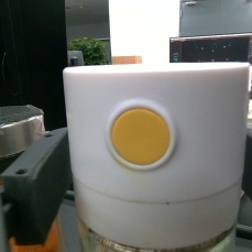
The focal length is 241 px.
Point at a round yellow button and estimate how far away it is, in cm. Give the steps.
Location: (140, 137)
Opposite edges: (111, 136), (170, 136)
Span in the image = 170 - 111 = 59 px
Physical span: about 1.5 cm
Depth = focal length * physical span / span in the image = 241 * 1.5 / 59 = 6.1 cm
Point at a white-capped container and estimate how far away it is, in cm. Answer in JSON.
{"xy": [155, 155], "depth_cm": 6.2}
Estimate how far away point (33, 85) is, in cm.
140.7
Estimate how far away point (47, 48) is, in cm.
137.2
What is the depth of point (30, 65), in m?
1.384
